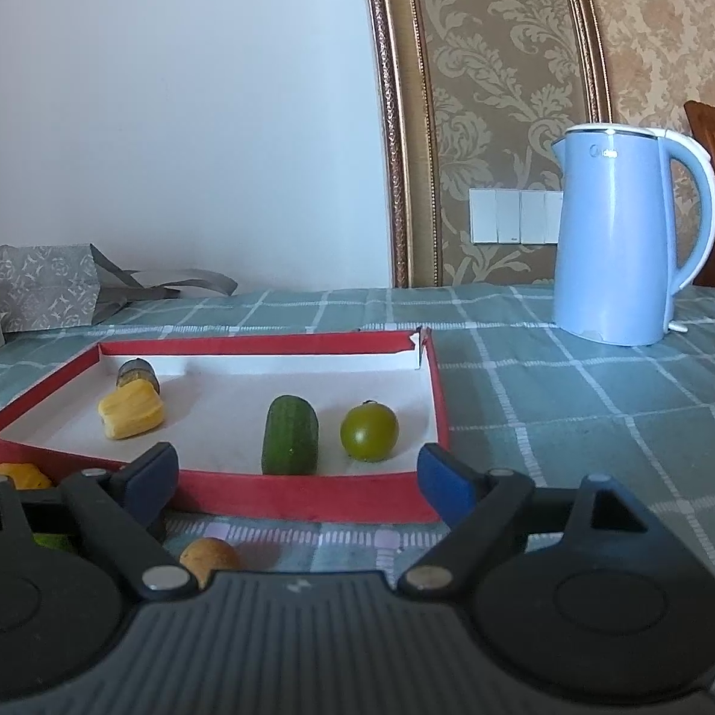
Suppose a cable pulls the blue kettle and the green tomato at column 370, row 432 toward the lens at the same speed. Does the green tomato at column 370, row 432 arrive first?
yes

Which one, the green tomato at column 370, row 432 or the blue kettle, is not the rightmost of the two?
the green tomato

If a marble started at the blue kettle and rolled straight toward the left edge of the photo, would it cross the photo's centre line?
yes

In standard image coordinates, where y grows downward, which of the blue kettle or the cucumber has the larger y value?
the cucumber

